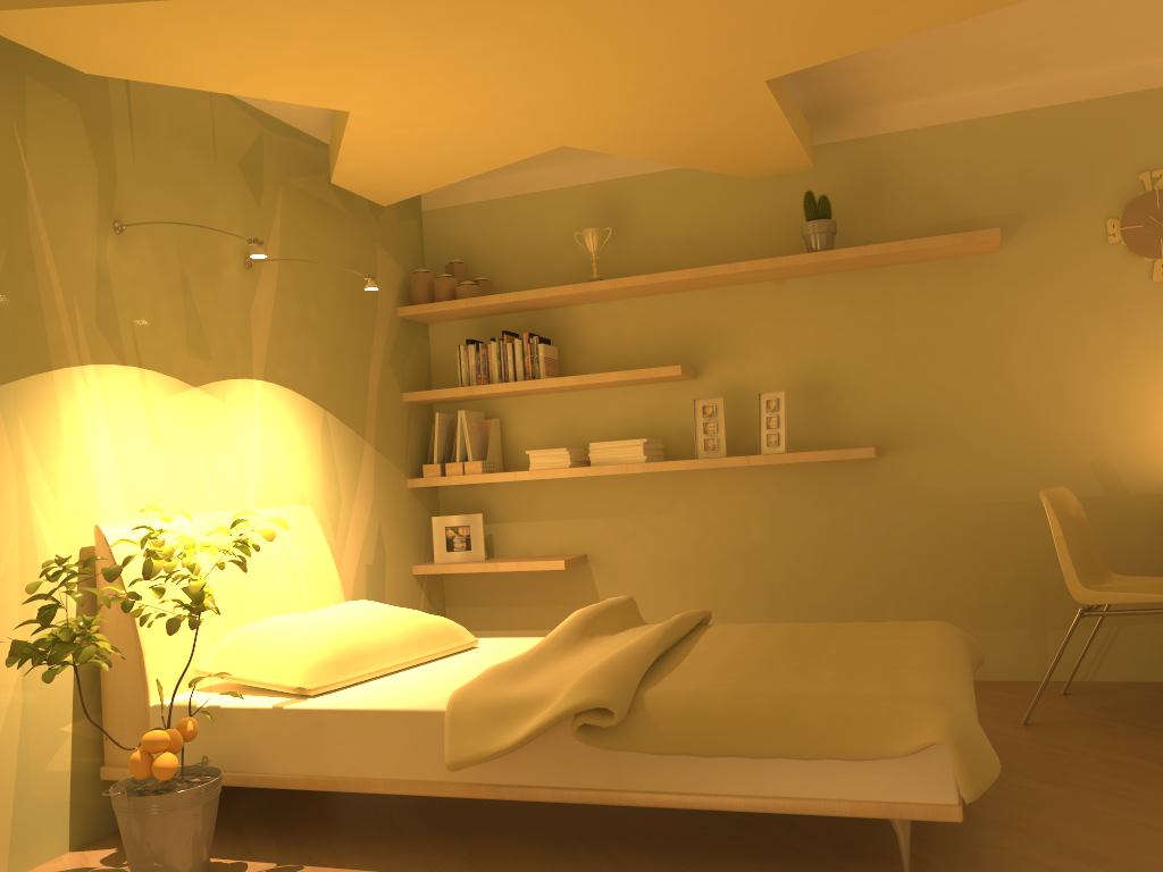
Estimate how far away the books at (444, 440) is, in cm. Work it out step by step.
Endpoints: (447, 413), (442, 467)
True span ≈ 25.8 cm
Span in pixels = sqrt((447 - 442)^2 + (467 - 413)^2) = 54 px
Focal length ≈ 1010 px
Distance from the camera = focal length * true span / span in pixels = 1010 * 25.8 / 54 = 482.6 cm
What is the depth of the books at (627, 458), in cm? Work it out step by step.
Endpoints: (590, 460), (663, 456)
True span ≈ 32.3 cm
Span in pixels = sqrt((663 - 590)^2 + (460 - 456)^2) = 73 px
Distance from the camera = focal length * true span / span in pixels = 1010 * 32.3 / 73 = 446.9 cm
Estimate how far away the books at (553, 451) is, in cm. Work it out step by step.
Endpoints: (525, 451), (588, 451)
True span ≈ 28.7 cm
Span in pixels = 588 - 525 = 63 px
Distance from the camera = focal length * true span / span in pixels = 1010 * 28.7 / 63 = 460.1 cm
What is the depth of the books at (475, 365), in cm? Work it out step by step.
Endpoints: (474, 339), (477, 385)
True span ≈ 21.3 cm
Span in pixels = sqrt((477 - 474)^2 + (385 - 339)^2) = 46 px
Distance from the camera = focal length * true span / span in pixels = 1010 * 21.3 / 46 = 467.7 cm
